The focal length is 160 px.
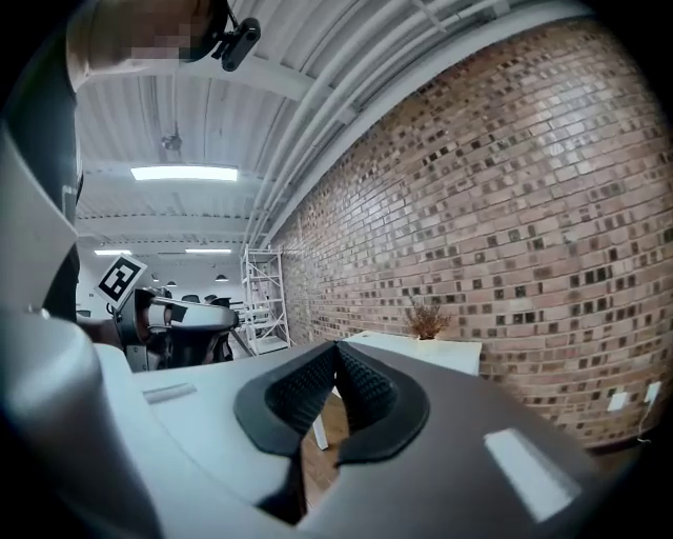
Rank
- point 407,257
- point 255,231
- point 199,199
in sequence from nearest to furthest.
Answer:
point 407,257 < point 199,199 < point 255,231

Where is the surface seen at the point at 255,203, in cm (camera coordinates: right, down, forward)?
(-132.9, -99.1, 230.8)

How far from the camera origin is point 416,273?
34.16 inches

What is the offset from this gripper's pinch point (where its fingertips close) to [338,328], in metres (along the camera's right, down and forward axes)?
(0.014, 0.569, 1.378)

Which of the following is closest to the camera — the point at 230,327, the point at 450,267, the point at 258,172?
the point at 230,327

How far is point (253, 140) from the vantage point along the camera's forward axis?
155.4 centimetres

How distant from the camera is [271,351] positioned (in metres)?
2.425

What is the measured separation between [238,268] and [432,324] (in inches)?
228.42

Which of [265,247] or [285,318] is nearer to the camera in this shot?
[285,318]

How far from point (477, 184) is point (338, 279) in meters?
1.241

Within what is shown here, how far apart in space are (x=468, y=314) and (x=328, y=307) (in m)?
1.242

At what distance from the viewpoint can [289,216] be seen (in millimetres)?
2485

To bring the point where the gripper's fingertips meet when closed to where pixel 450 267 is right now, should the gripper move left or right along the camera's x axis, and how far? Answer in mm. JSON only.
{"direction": "right", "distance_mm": 585}

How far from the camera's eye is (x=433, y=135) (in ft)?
2.303

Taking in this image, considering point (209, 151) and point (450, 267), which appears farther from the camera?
point (209, 151)

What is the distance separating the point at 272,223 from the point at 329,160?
2.311 metres

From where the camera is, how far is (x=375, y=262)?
3.669 feet

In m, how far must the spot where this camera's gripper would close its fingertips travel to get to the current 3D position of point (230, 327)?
0.141

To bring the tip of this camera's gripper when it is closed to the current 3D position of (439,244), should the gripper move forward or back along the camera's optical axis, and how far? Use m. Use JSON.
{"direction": "forward", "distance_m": 0.653}

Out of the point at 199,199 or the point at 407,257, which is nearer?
the point at 407,257

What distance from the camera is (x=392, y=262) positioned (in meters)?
1.003

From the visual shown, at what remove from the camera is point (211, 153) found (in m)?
1.508

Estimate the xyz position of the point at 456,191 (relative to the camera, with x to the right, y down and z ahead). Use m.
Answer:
(0.611, -0.379, 0.658)

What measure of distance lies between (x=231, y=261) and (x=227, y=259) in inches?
7.17

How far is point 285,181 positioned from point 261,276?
1.590m

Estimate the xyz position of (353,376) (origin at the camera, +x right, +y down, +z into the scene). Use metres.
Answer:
(0.010, 0.067, 0.084)

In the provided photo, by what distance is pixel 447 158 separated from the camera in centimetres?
66.8
